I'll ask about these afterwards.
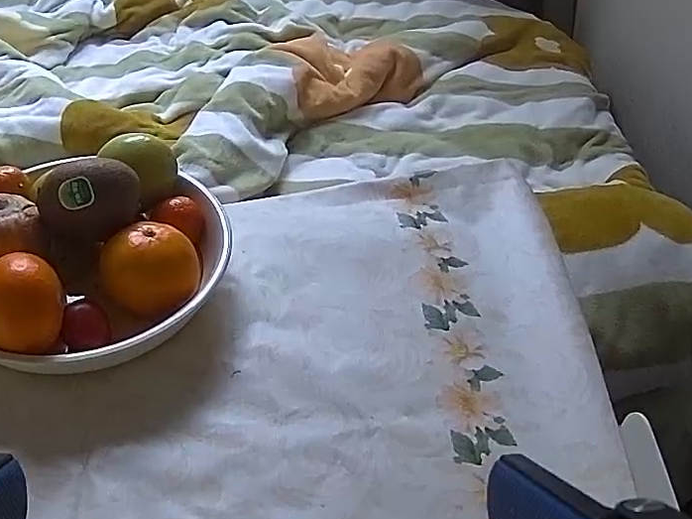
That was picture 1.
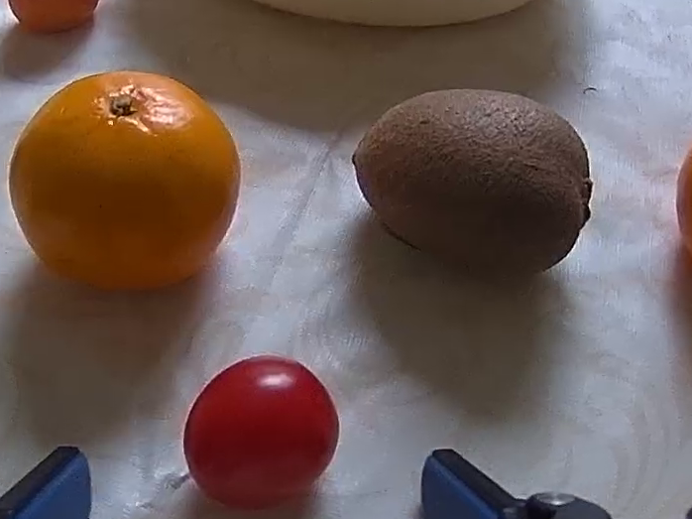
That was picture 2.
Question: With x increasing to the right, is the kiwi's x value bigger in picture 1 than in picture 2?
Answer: no

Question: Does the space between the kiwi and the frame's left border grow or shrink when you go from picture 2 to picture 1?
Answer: shrink

